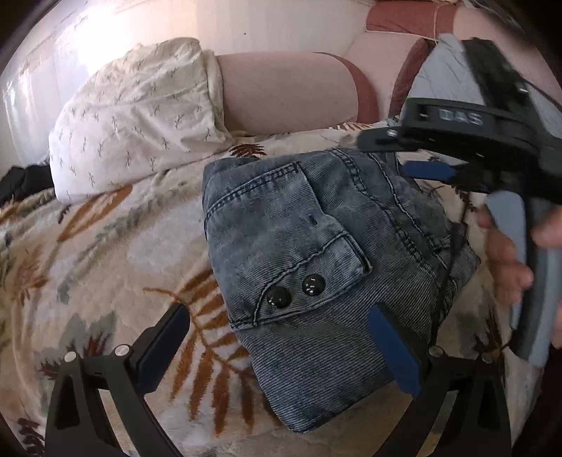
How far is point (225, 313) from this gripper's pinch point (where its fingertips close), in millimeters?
50

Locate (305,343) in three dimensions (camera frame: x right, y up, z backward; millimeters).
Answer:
(14, -50, -98)

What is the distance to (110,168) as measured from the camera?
0.841 feet

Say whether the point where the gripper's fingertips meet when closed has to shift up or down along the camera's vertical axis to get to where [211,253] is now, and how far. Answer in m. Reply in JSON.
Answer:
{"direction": "up", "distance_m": 0.026}

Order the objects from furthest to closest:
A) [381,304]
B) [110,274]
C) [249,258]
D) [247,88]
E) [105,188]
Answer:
[247,88] > [105,188] > [110,274] > [249,258] > [381,304]

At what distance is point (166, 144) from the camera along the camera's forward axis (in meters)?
0.286

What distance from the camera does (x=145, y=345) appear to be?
0.066m

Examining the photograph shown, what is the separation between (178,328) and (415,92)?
24.99 inches

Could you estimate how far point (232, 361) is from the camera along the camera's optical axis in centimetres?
12.7

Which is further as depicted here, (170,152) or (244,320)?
(170,152)

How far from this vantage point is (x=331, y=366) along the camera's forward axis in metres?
0.088

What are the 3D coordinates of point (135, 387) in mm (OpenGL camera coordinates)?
(-44, -46, -45)

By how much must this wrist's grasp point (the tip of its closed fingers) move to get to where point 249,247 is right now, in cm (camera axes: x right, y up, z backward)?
(-1.8, 3.1, -1.3)

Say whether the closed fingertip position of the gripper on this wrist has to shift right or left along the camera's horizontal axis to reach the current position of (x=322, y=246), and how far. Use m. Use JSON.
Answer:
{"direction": "right", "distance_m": 0.029}

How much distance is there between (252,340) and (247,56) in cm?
53.6

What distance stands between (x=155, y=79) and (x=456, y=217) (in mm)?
530

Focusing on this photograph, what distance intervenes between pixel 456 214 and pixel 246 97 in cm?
42.6

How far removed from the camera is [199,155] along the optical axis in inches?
12.64

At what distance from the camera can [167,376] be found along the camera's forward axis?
0.115 metres

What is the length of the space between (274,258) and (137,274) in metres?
0.141

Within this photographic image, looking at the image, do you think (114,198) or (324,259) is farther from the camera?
(114,198)

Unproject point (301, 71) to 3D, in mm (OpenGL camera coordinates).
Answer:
(55, 388, -379)

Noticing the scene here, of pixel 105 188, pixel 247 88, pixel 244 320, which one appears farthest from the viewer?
pixel 247 88

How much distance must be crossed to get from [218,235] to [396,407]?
179 millimetres

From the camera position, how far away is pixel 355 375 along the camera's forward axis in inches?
3.30

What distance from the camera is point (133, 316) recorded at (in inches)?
5.75

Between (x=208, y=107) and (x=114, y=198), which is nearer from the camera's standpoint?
(x=114, y=198)
